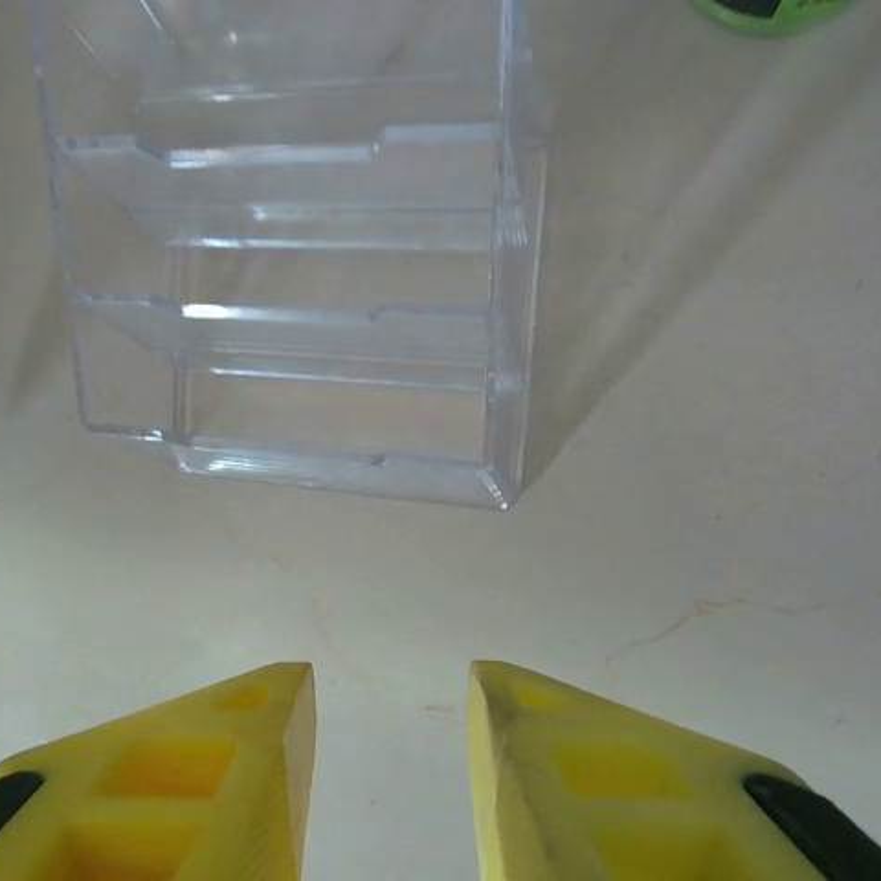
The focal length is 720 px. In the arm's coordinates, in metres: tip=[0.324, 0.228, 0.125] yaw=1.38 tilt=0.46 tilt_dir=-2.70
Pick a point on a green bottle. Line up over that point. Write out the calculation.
Green bottle: pixel (762, 26)
Where the gripper would land: (500, 526)
Gap right in the image ≈ 0.057 m
Gap up in the image ≈ 0.120 m
Image right, in the arm's axes = (cos(yaw), sin(yaw)) = (cos(1.38), sin(1.38)) = (0.190, 0.982)
Image up, in the arm's axes = (-sin(yaw), cos(yaw)) = (-0.982, 0.190)
Move = gap right × image right + gap up × image up = 0.057 × (0.190, 0.982) + 0.120 × (-0.982, 0.190) = (-0.107, 0.079) m
Goal = tip + move = (0.324, 0.228) + (-0.107, 0.079) = (0.217, 0.307) m
Distance to move = √((-0.107)² + 0.079²) = 0.133 m
Lined up before the move (within 0.02 m)? 0.133 ≥ 0.02, so no
